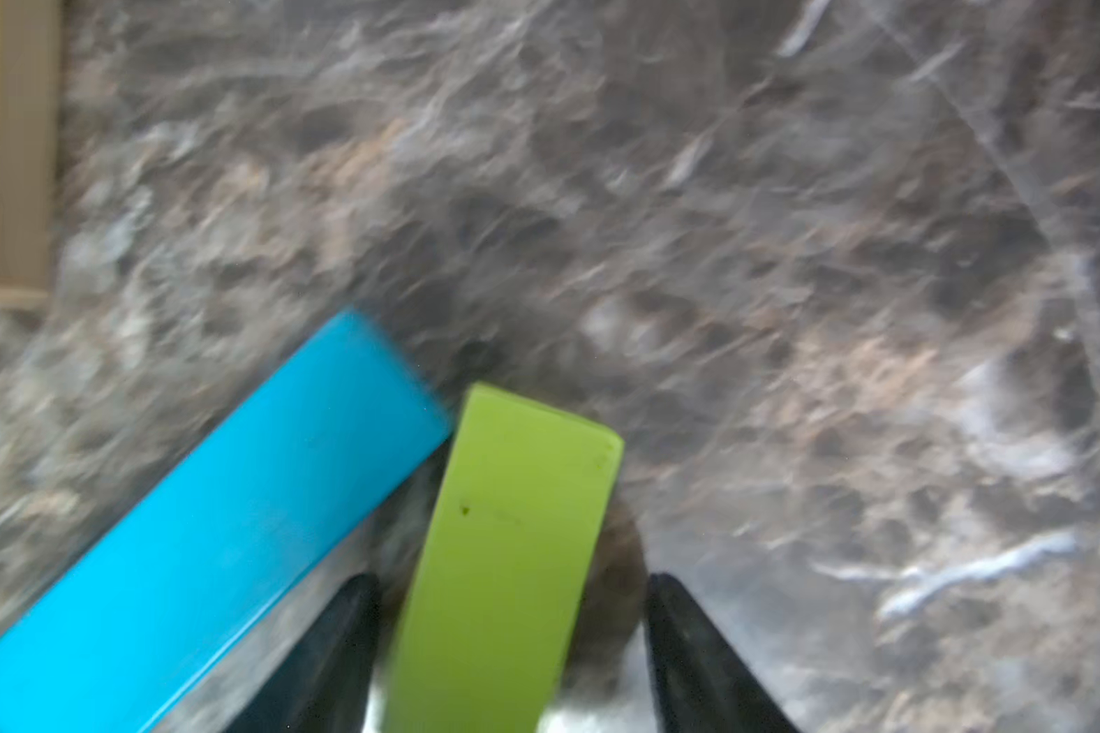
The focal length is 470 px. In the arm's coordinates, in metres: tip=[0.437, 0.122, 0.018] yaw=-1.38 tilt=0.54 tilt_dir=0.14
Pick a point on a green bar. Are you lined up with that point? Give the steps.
Green bar: pixel (511, 534)
Spot straight below the gripper: (511, 594)
Offset right in the image ~ 0.000 m
Offset up in the image ~ 0.015 m
Image right, in the arm's axes = (cos(yaw), sin(yaw)) = (cos(-1.38), sin(-1.38)) = (0.190, -0.982)
Image up, in the arm's axes = (-sin(yaw), cos(yaw)) = (0.982, 0.190)
Move = offset right * image right + offset up * image up = 0.000 * (0.190, -0.982) + 0.015 * (0.982, 0.190) = (0.015, 0.003) m
Goal = tip + move = (0.437, 0.122) + (0.015, 0.003) = (0.452, 0.125) m
Length of the move = sqrt(0.015**2 + 0.003**2) = 0.015 m
Lined up (within 0.02 m)? 0.015 < 0.02, so yes
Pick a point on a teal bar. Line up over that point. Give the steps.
Teal bar: pixel (223, 534)
Spot straight below the gripper: (511, 594)
Offset right in the image ~ -0.052 m
Offset up in the image ~ 0.014 m
Image right, in the arm's axes = (cos(yaw), sin(yaw)) = (cos(-1.38), sin(-1.38)) = (0.190, -0.982)
Image up, in the arm's axes = (-sin(yaw), cos(yaw)) = (0.982, 0.190)
Move = offset right * image right + offset up * image up = -0.052 * (0.190, -0.982) + 0.014 * (0.982, 0.190) = (0.004, 0.054) m
Goal = tip + move = (0.437, 0.122) + (0.004, 0.054) = (0.441, 0.176) m
Length of the move = sqrt(0.004**2 + 0.054**2) = 0.054 m
Already lined up (within 0.02 m)? 0.054 >= 0.02, so no
